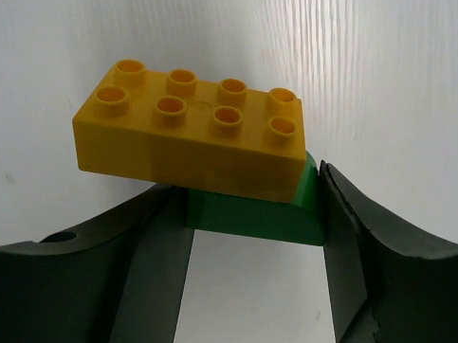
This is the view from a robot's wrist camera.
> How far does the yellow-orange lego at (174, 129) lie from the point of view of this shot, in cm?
Roughly 10.0 centimetres.
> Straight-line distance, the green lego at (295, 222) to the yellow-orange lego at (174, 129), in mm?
Roughly 49 millimetres.
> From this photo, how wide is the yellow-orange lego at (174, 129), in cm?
Roughly 3.4 centimetres.
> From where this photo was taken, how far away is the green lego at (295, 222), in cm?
Roughly 12.0 centimetres.
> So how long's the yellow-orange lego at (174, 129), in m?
Roughly 0.062 metres.
